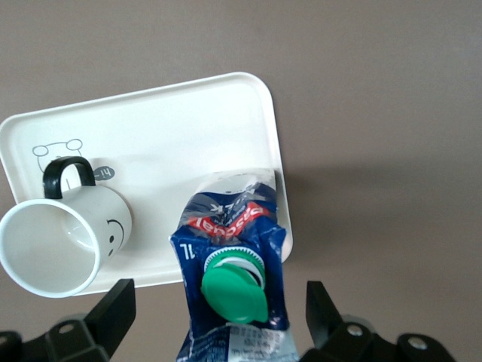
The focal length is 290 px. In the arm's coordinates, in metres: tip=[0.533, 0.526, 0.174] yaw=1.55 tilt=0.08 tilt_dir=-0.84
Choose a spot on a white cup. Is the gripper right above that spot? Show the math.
White cup: pixel (57, 237)
Going straight down, the gripper lands at: (223, 288)
Offset right in the picture ≈ -0.198 m
Offset up in the picture ≈ -0.023 m, ignoring height (the point only appears above the landing spot because of the viewpoint)
Picture right, in the arm's axes = (cos(yaw), sin(yaw)) = (cos(1.55), sin(1.55)) = (0.021, 1.000)
Picture up, in the arm's axes = (-sin(yaw), cos(yaw)) = (-1.000, 0.021)
Move = offset right · picture right + offset up · picture up = -0.198 · (0.021, 1.000) + (-0.023) · (-1.000, 0.021) = (0.019, -0.198) m
Target = tip + move = (0.533, 0.526) + (0.019, -0.198) = (0.552, 0.328) m
Length of the move = √(0.019² + (-0.198)²) = 0.199 m
Lined up (within 0.02 m)? 0.199 ≥ 0.02, so no
